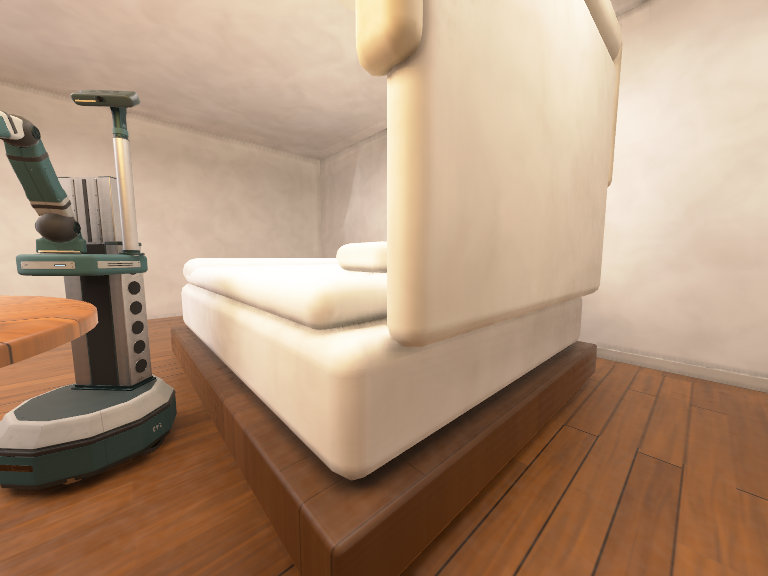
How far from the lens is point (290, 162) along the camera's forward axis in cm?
517.0

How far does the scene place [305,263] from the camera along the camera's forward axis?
266.4cm

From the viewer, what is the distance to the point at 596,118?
1.428 metres

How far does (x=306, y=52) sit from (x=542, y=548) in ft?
11.818

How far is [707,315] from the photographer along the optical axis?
200.0 centimetres

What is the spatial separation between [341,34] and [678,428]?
349.2 centimetres

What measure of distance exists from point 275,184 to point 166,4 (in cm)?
291.3

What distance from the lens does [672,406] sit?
1654mm

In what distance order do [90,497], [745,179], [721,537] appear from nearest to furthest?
[721,537]
[90,497]
[745,179]

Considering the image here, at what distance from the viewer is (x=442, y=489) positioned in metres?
0.817

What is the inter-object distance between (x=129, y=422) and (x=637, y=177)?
342.7 centimetres

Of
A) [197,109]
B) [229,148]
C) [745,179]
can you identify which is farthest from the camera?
[229,148]

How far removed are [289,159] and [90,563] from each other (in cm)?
537.9

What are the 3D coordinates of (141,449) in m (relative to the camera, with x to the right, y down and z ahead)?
(-0.997, 0.664, 1.193)

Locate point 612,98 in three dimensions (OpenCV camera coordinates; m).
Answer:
(1.263, -1.047, 1.604)

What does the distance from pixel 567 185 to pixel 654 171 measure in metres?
1.598

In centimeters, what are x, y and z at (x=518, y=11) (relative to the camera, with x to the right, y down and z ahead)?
(38.5, -79.1, 83.0)

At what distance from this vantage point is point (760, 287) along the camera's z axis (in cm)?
182.6

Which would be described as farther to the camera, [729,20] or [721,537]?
[729,20]

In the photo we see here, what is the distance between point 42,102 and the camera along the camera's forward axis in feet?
10.616

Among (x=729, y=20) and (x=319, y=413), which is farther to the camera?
(x=729, y=20)

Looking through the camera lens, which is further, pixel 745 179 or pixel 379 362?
pixel 745 179

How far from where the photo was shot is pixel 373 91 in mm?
3256
